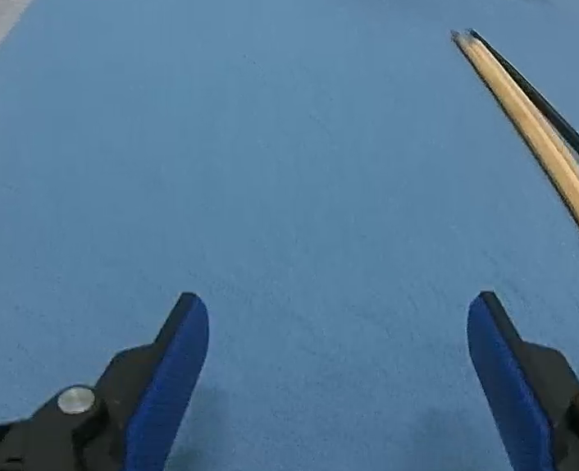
> How far off is the spot at pixel (x=570, y=6) from the spot at pixel (x=52, y=132) in cm?
roughly 44.3 centimetres
> Assess if the spot at pixel (x=570, y=6) is at a larger distance from the camera than the spot at pixel (x=59, y=307). Answer yes or no.
yes
> The spot at pixel (x=409, y=4) — depth in cm?
roughly 33.4 centimetres
